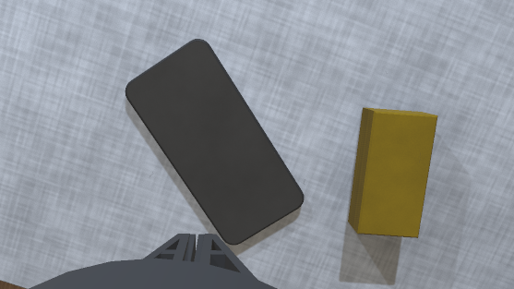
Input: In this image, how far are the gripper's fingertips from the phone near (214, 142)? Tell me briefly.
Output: approx 0.183 meters
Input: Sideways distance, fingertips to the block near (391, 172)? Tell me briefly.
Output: Should be 0.133 meters right.
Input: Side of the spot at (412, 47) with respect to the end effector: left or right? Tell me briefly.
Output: Should be right.
